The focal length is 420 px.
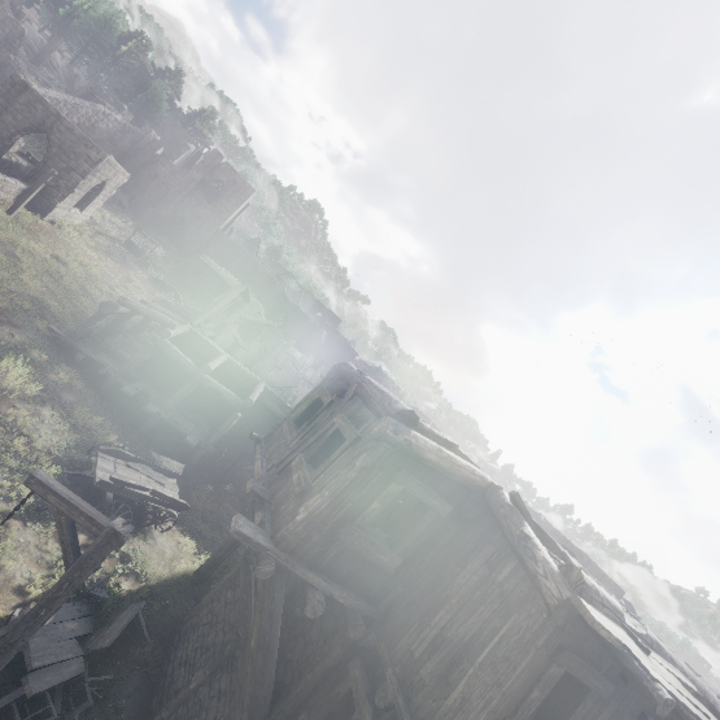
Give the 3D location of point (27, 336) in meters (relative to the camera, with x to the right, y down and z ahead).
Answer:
(-12.12, -0.85, 15.54)

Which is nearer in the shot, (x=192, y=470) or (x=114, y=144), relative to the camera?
(x=192, y=470)

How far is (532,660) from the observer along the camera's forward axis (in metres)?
5.27

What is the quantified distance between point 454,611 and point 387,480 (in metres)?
2.13

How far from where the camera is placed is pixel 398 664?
6174 millimetres

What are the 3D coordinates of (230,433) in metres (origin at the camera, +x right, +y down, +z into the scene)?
(-6.33, 3.62, 20.50)

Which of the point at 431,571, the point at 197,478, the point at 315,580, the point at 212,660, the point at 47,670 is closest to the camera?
the point at 315,580

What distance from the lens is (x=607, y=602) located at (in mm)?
5502

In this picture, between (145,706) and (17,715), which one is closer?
(17,715)

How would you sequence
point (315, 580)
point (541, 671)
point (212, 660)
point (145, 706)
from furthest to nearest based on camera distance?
point (145, 706) → point (212, 660) → point (315, 580) → point (541, 671)

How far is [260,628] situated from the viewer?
6592 mm

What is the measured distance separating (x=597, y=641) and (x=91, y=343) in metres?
21.0

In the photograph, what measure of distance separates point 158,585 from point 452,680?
1016 cm

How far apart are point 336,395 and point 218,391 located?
10536mm

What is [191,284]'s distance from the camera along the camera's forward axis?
1617 inches

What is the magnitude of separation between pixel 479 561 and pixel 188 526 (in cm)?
1304

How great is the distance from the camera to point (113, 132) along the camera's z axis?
4222 centimetres

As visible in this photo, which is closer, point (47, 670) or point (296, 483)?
point (296, 483)

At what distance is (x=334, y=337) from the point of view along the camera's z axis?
247ft

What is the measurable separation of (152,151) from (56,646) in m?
48.9

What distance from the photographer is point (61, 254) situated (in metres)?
24.4

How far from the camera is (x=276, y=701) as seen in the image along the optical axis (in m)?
7.11

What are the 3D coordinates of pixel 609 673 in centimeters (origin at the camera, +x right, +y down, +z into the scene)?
(352, 444, 574)
